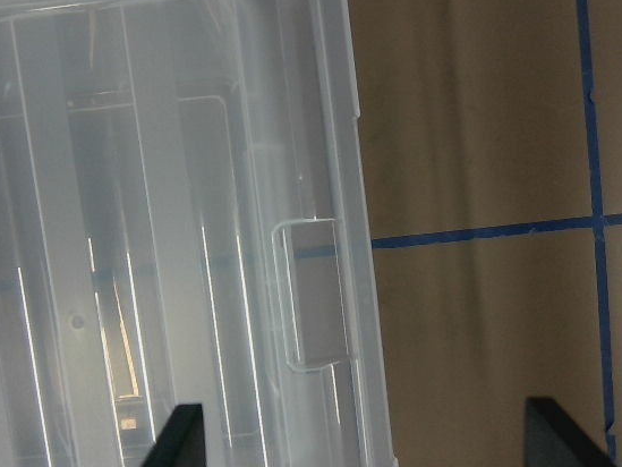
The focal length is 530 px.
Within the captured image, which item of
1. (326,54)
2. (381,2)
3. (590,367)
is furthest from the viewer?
(590,367)

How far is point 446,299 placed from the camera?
0.478 meters

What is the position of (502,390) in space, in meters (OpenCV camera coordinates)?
(0.177, 0.145, 0.486)

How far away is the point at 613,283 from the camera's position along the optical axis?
18.80 inches

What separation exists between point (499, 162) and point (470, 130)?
38 mm

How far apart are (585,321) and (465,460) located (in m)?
0.170

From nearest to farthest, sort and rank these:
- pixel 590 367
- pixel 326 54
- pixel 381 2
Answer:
pixel 326 54, pixel 381 2, pixel 590 367

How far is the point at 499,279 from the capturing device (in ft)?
1.563

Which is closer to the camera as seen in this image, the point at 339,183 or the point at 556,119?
the point at 339,183

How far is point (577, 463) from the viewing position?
114 mm

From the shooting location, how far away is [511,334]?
48.1 centimetres

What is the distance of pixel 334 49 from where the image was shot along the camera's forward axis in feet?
0.949

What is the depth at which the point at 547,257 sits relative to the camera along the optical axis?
0.475 meters

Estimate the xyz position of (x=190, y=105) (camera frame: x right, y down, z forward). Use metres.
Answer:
(-0.094, -0.100, 0.414)

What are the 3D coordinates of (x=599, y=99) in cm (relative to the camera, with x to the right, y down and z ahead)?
(25.8, -12.0, 46.2)

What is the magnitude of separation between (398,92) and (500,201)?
134 mm

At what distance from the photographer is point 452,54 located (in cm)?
45.8

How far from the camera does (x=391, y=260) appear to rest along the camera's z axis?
474mm

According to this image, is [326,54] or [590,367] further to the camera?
[590,367]

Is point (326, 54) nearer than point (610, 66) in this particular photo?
Yes

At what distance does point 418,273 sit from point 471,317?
0.210ft

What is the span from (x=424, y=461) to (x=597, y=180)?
302 millimetres

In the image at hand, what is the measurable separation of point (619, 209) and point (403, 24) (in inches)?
10.06
